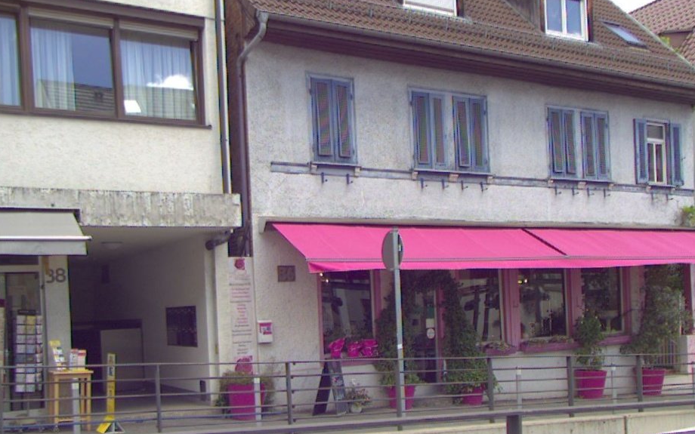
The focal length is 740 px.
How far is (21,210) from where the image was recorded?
383 inches

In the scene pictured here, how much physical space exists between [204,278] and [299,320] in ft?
6.31

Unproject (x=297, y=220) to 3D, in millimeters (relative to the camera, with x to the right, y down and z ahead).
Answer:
(-899, 78, 13215)

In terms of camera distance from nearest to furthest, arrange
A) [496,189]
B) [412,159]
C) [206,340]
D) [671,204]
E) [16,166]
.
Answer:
[16,166] < [206,340] < [412,159] < [496,189] < [671,204]

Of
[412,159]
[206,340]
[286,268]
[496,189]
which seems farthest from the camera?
[496,189]

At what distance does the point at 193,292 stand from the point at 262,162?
2520 millimetres

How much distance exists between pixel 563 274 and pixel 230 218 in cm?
878

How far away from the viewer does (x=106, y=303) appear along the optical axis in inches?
699

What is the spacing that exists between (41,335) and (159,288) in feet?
11.8

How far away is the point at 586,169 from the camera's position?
58.3 feet

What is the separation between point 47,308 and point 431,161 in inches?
315

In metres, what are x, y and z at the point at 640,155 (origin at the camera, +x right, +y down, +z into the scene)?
(7.02, -1.36, 18.78)

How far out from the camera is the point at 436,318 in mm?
15047

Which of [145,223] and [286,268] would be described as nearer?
[145,223]

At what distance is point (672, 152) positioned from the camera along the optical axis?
64.1ft

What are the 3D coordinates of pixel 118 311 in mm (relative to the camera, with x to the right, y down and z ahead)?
(-5346, 2093, 16900)

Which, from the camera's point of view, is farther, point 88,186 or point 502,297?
point 502,297

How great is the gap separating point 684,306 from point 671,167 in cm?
343

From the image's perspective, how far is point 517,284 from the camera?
61.0 ft

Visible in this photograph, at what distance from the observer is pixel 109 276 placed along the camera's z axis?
693 inches

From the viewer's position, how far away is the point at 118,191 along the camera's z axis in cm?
1082

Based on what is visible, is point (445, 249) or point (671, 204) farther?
point (671, 204)

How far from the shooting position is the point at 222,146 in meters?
12.8
